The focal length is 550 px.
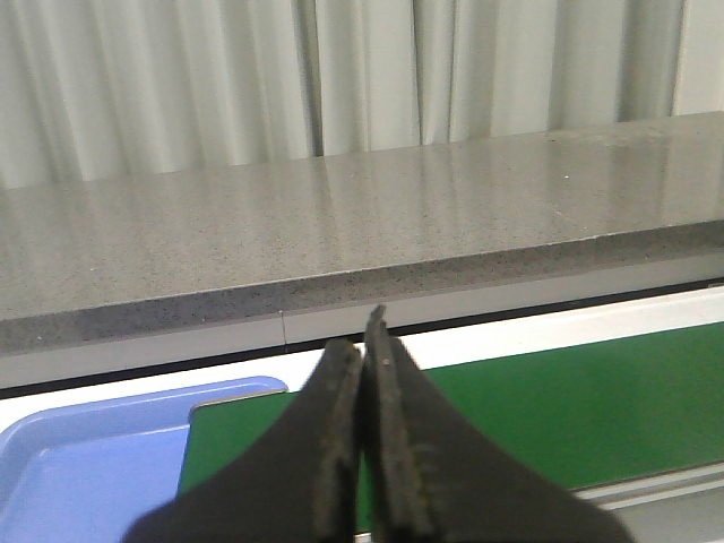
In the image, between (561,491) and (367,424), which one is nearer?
(561,491)

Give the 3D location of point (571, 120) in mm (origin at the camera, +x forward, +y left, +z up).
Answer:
(1310, -490, 295)

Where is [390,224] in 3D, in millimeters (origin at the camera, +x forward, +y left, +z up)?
(764, -38, 30)

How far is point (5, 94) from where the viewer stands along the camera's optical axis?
107.3cm

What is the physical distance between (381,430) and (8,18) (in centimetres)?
124.0

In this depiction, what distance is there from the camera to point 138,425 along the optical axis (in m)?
0.531

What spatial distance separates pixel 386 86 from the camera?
1.180 m

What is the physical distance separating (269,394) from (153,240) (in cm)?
40.1

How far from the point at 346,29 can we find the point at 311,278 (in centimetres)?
70.9

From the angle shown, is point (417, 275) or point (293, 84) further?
point (293, 84)

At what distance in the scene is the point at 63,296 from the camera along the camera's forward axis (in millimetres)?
617

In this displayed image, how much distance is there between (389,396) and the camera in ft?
0.298

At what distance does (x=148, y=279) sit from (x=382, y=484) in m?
0.613

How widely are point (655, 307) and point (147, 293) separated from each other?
0.592 metres

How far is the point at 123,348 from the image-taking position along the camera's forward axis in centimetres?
61.7

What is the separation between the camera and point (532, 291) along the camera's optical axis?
0.676m

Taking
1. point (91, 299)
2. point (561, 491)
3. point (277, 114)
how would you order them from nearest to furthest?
point (561, 491) → point (91, 299) → point (277, 114)

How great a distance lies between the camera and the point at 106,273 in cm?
67.6

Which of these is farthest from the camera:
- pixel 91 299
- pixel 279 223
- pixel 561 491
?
pixel 279 223

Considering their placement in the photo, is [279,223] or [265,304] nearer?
[265,304]

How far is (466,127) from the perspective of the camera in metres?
1.250

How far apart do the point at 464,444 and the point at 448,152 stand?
1.121m

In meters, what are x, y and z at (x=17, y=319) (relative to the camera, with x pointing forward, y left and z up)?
(0.579, 0.358, -0.076)
